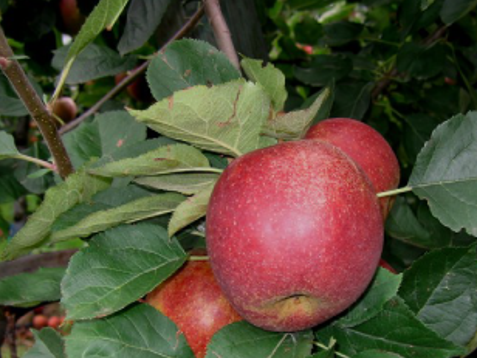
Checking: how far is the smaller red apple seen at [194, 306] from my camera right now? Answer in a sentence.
The depth of the smaller red apple seen at [194, 306] is 44.3 cm.
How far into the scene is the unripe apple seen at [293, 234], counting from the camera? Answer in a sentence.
The unripe apple seen at [293, 234] appears at a camera distance of 38.4 cm.
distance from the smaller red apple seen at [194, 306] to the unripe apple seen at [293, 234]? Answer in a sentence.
The direct distance between the smaller red apple seen at [194, 306] and the unripe apple seen at [293, 234] works out to 8.0 cm.
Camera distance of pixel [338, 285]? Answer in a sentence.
The distance between the lens and pixel [338, 285] is 39.0 cm.
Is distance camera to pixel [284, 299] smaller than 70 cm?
yes
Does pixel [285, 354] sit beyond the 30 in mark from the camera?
no
